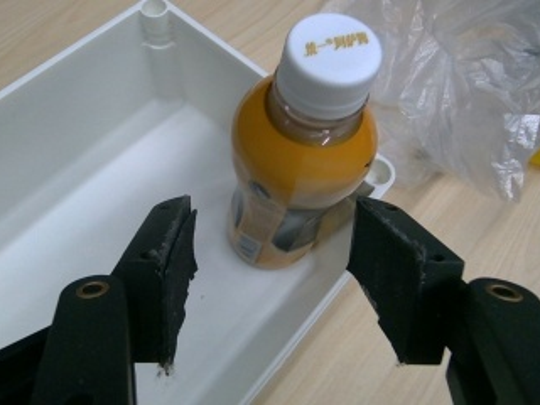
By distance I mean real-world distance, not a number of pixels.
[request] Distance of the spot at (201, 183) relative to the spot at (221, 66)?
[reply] roughly 0.084 m
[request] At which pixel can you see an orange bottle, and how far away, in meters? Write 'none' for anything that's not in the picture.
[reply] (302, 159), 0.131 m
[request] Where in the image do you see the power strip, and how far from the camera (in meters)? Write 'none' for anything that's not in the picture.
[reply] none
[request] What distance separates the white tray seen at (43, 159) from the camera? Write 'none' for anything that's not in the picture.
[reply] roughly 0.238 m
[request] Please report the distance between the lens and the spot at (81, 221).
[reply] roughly 0.247 m
